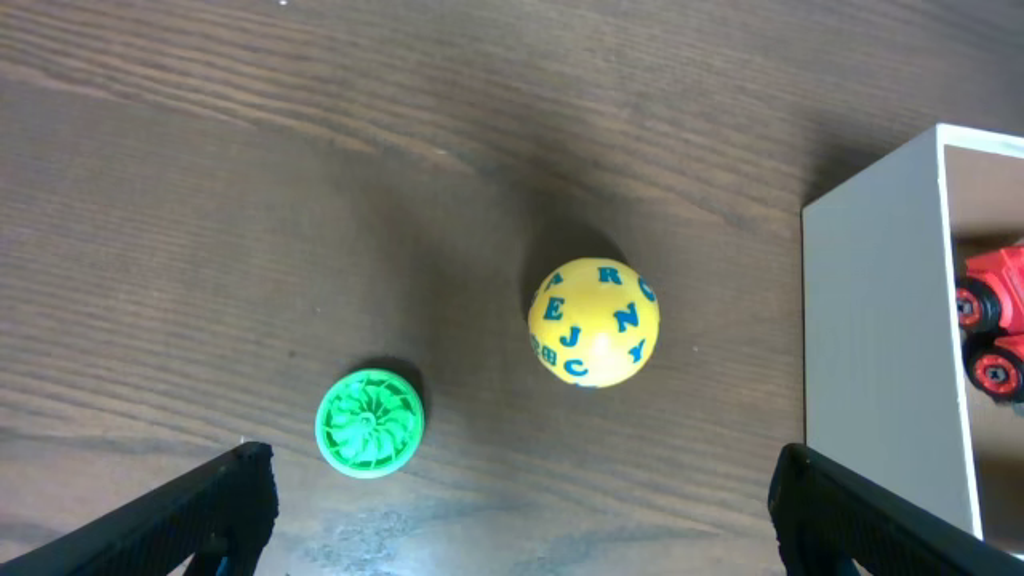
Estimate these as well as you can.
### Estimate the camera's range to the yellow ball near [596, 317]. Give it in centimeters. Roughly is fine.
24 cm or so.

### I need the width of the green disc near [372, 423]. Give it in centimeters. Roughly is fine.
The green disc near [372, 423]: about 5 cm.

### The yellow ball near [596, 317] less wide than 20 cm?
yes

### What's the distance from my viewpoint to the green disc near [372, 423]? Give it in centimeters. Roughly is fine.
About 25 cm from the camera.

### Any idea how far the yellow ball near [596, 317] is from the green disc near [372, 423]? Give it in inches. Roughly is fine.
About 5 in, straight-line.

